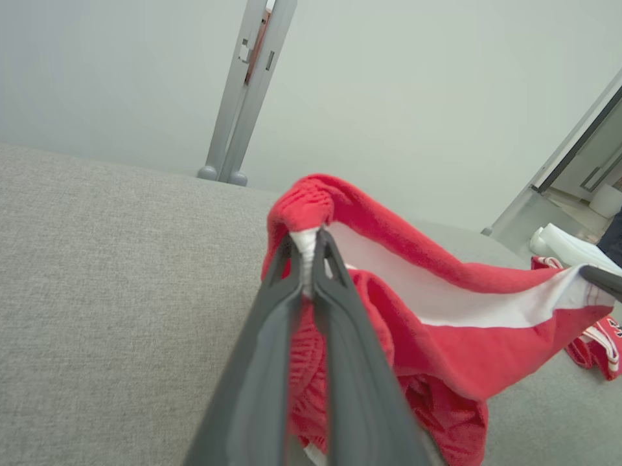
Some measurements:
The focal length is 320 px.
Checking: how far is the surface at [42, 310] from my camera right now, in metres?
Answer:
0.178
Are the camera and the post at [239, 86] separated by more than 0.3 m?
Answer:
yes
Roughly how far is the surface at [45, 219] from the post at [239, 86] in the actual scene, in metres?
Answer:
0.461
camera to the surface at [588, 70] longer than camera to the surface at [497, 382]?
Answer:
yes
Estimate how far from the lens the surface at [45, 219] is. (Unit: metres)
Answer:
0.230
